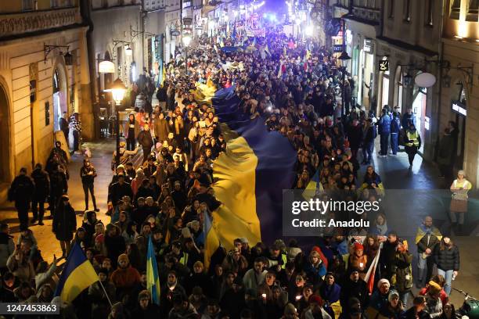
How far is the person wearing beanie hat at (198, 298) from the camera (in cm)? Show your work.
Edge pixels: (192, 289), (203, 311)
Actual size: about 32.5 cm
Apparent size = sqrt((203 - 192)^2 + (311 - 289)^2) = 25 px
Focal length: about 830 px
Depth = focal length * actual size / apparent size = 830 * 32.5 / 25 = 1079.0 cm
